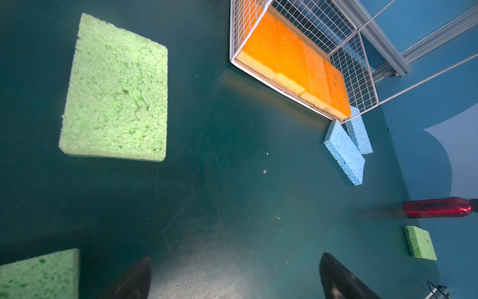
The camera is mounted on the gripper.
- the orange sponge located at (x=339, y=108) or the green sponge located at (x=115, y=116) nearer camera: the green sponge
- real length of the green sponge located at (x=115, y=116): 0.115 m
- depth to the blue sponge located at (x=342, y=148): 0.340 m
